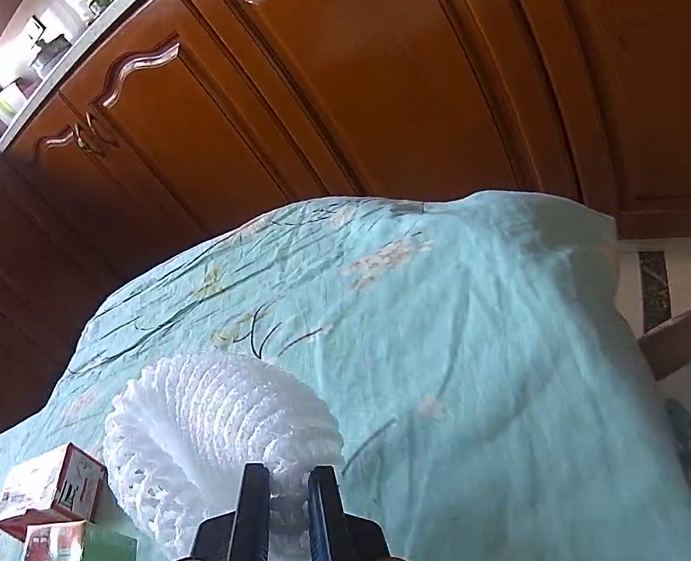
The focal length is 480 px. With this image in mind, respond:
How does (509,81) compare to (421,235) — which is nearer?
(421,235)

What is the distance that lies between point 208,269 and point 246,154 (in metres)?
0.444

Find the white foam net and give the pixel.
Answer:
(211,419)

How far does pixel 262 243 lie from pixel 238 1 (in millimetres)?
431

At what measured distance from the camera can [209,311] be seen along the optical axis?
446 millimetres

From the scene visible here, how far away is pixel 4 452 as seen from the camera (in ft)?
1.146

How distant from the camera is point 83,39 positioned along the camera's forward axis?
0.749 m

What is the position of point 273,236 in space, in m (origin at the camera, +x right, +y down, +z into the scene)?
(-0.073, -0.046, 0.490)

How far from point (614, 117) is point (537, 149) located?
0.136 meters

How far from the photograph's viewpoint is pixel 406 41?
62.2 centimetres

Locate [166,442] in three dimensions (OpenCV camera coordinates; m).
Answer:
(-0.053, 0.047, 0.129)

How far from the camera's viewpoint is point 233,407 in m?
0.127

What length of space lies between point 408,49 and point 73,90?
721 millimetres

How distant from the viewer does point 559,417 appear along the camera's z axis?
0.149 meters

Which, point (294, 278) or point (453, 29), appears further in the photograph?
point (453, 29)

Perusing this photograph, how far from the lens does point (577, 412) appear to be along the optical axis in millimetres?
146

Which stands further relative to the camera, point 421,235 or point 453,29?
point 453,29

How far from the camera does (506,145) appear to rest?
692 mm
